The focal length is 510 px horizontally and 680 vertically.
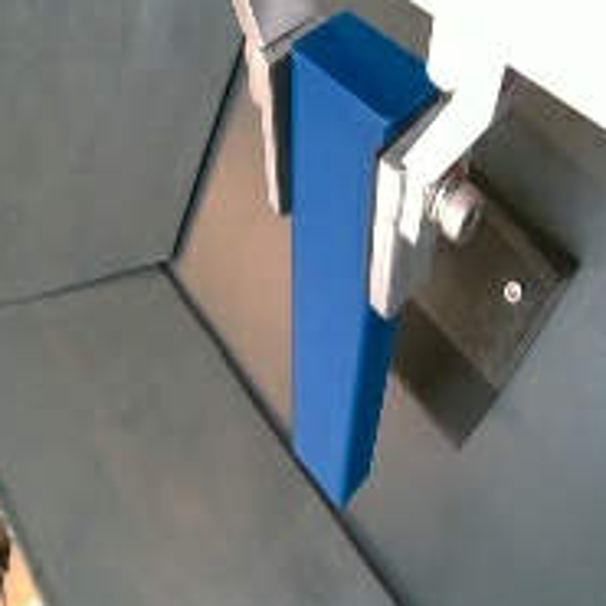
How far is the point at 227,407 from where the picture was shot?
45.0 cm

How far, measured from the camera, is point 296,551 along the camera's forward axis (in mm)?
397

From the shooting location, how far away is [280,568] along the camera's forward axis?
1.293 ft

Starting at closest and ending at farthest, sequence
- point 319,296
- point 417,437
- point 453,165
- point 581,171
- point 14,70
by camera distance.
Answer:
point 453,165 < point 319,296 < point 581,171 < point 417,437 < point 14,70

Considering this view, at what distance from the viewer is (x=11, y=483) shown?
17.55 inches

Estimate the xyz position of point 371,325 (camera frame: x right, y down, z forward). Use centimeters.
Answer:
(2.1, 0.5, 15.7)

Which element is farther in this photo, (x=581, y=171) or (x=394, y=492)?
(x=394, y=492)

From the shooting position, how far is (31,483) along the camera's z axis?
444 mm

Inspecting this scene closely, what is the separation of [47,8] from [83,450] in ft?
0.901

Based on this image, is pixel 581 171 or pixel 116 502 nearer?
pixel 581 171

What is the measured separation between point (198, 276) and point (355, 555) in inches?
9.41

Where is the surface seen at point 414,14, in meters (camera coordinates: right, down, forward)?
(0.075, -0.145, 0.345)

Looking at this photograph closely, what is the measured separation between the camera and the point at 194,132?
1.491ft

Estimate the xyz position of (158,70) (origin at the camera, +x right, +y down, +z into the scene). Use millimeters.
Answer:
(-120, -145, 435)

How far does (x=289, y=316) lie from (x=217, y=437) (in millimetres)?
101

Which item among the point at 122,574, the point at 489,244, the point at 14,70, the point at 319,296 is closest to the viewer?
the point at 319,296

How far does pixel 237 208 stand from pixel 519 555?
0.302 meters

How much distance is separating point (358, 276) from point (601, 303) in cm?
21.2

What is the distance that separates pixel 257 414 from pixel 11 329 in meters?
0.259

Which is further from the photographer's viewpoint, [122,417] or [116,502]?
[122,417]

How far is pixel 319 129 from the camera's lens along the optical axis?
0.131 m

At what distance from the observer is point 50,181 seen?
47.2 centimetres

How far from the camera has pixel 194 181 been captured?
0.478 metres
